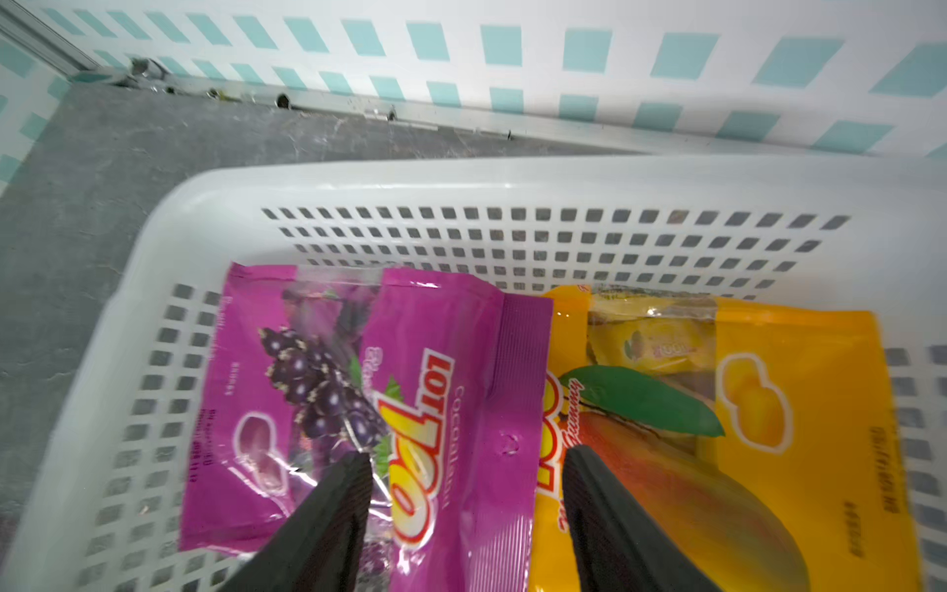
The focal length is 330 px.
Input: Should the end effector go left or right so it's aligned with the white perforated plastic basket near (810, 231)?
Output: right
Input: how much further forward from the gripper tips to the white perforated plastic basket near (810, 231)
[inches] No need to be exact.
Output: about 3 in
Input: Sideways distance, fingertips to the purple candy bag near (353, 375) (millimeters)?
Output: left 54 mm
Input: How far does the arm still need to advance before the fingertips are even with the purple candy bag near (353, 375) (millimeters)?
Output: about 59 mm
